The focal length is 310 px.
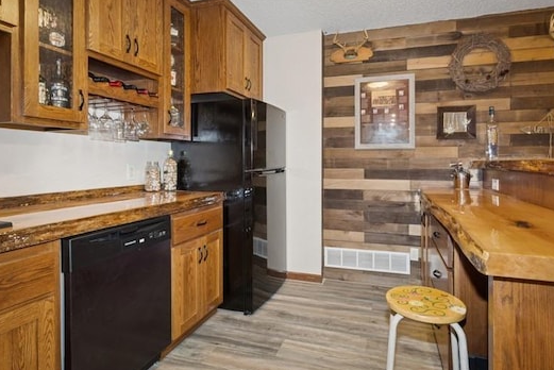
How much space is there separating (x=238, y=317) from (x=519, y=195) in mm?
2156

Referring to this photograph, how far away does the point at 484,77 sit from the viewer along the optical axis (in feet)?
9.20

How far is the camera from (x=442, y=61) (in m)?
2.91

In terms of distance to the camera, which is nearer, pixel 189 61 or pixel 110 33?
pixel 110 33

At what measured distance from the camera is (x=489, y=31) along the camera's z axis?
2784mm

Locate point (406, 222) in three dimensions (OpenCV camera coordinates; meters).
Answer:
(1.28, 0.37, 3.08)

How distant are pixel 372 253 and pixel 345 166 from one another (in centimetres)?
93

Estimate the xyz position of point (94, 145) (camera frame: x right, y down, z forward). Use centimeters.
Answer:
(-126, -28, 219)

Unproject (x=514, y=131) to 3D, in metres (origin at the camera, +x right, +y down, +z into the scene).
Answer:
(2.17, -0.49, 2.79)

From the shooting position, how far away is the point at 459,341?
3.87 ft

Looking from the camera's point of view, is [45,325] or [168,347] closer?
[45,325]

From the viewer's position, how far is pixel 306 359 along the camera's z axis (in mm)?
1988

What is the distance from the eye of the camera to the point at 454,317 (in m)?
1.20

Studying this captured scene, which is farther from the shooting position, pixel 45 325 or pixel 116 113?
pixel 116 113

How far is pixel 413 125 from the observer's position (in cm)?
300

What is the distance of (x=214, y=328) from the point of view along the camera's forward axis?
7.78 feet

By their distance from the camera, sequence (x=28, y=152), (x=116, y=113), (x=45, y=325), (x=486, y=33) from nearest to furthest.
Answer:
1. (x=45, y=325)
2. (x=28, y=152)
3. (x=116, y=113)
4. (x=486, y=33)

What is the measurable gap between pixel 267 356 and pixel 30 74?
2008 millimetres

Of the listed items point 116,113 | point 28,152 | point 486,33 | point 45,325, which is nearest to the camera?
point 45,325

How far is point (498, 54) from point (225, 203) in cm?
278

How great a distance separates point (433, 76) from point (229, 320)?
112 inches

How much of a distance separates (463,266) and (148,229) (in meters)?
1.62

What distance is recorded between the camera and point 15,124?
1595mm
